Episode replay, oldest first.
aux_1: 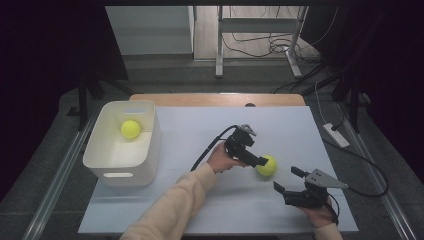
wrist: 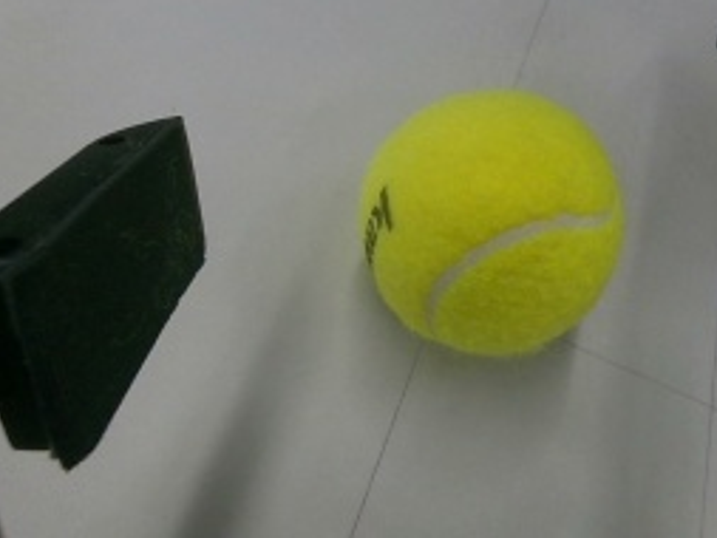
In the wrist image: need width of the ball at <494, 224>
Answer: Close to 6.1 centimetres.
